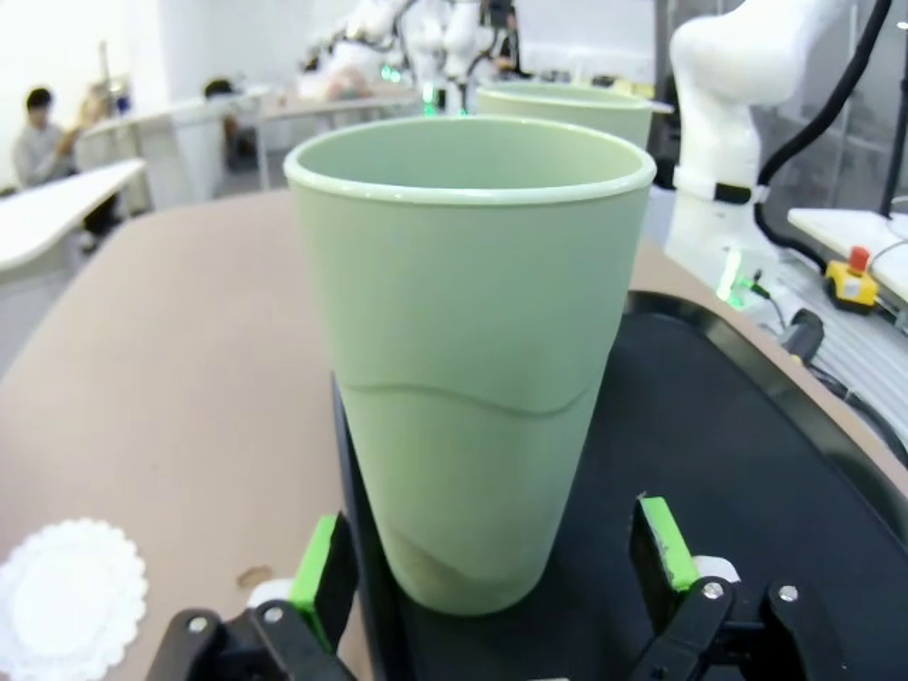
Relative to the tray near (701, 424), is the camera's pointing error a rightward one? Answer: no
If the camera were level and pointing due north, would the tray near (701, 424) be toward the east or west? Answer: east
